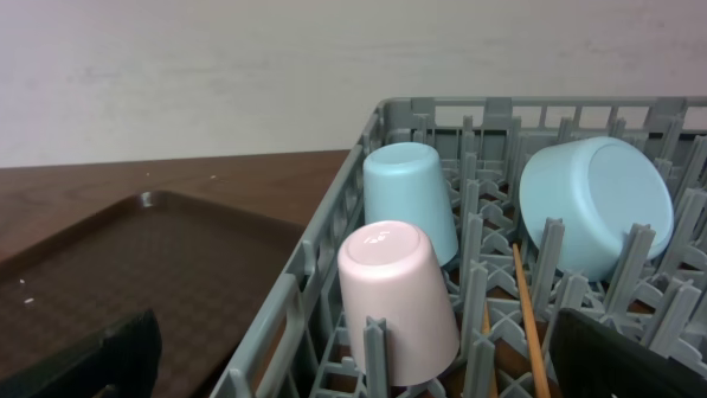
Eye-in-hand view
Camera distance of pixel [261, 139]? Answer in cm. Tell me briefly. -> 61.9 cm or so.
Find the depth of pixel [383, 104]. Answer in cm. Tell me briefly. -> Roughly 48.3 cm.
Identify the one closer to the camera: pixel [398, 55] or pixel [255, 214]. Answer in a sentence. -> Pixel [255, 214] is closer to the camera.
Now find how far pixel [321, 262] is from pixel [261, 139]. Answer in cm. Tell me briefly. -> 40.4 cm or so.
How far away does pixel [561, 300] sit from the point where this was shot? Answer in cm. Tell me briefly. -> About 26.9 cm from the camera.
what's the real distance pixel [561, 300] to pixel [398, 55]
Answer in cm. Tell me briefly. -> Looks like 40.0 cm.
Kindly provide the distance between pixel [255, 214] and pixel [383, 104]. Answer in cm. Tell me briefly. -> Straight line: 20.7 cm.
